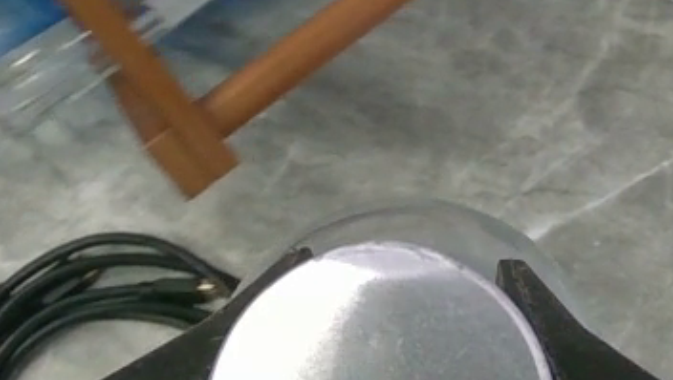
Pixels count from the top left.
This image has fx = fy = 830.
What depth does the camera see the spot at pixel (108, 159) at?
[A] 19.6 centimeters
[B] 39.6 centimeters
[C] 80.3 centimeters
[B] 39.6 centimeters
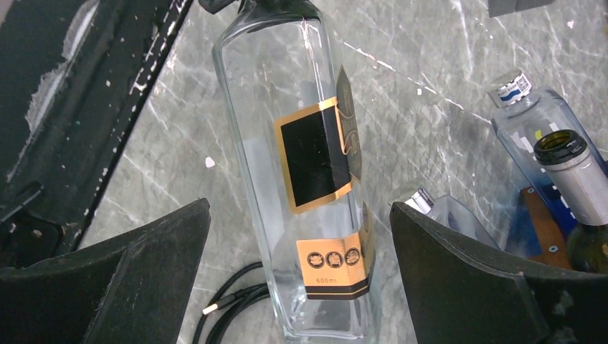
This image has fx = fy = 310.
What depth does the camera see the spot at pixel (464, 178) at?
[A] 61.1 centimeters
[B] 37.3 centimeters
[B] 37.3 centimeters
